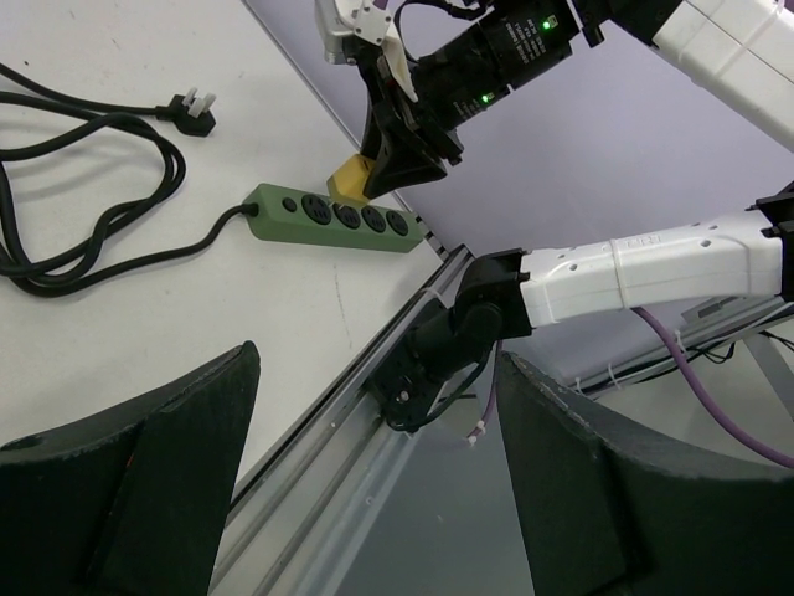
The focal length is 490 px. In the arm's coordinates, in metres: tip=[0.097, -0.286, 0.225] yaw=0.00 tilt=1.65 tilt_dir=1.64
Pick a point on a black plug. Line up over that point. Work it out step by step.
Black plug: pixel (189, 112)
Going straight down, the gripper lands at: (109, 534)
Error right in the picture ≈ -0.087 m, after correcting for the viewing angle (in raw pixels, the point is right of the landing spot)
Error up in the picture ≈ 0.346 m
Picture right, in the arm's axes = (cos(yaw), sin(yaw)) = (cos(0.00), sin(0.00)) = (1.000, 0.000)
Picture up, in the arm's axes = (-sin(yaw), cos(yaw)) = (0.000, 1.000)
Move = error right × picture right + error up × picture up = -0.087 × (1.000, 0.000) + 0.346 × (0.000, 1.000) = (-0.087, 0.346) m
Goal = tip + move = (0.097, -0.286) + (-0.087, 0.346) = (0.010, 0.060) m
Distance to move = √((-0.087)² + 0.346²) = 0.357 m
Lined up before the move (within 0.02 m)? 0.357 ≥ 0.02, so no
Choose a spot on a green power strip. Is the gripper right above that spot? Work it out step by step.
Green power strip: pixel (293, 216)
Going straight down, the gripper lands at: (109, 534)
Error right in the picture ≈ 0.036 m
Error up in the picture ≈ 0.292 m
Picture right, in the arm's axes = (cos(yaw), sin(yaw)) = (cos(0.00), sin(0.00)) = (1.000, 0.000)
Picture up, in the arm's axes = (-sin(yaw), cos(yaw)) = (0.000, 1.000)
Move = error right × picture right + error up × picture up = 0.036 × (1.000, 0.000) + 0.292 × (0.000, 1.000) = (0.036, 0.292) m
Goal = tip + move = (0.097, -0.286) + (0.036, 0.292) = (0.133, 0.006) m
Distance to move = √(0.036² + 0.292²) = 0.294 m
Lined up (within 0.02 m)? 0.294 ≥ 0.02, so no
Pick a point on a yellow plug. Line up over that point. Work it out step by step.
Yellow plug: pixel (345, 185)
Going straight down, the gripper lands at: (109, 534)
Error right in the picture ≈ 0.050 m
Error up in the picture ≈ 0.294 m
Picture right, in the arm's axes = (cos(yaw), sin(yaw)) = (cos(0.00), sin(0.00)) = (1.000, 0.000)
Picture up, in the arm's axes = (-sin(yaw), cos(yaw)) = (0.000, 1.000)
Move = error right × picture right + error up × picture up = 0.050 × (1.000, 0.000) + 0.294 × (0.000, 1.000) = (0.050, 0.294) m
Goal = tip + move = (0.097, -0.286) + (0.050, 0.294) = (0.147, 0.008) m
Distance to move = √(0.050² + 0.294²) = 0.298 m
Lined up before the move (within 0.02 m)? 0.298 ≥ 0.02, so no
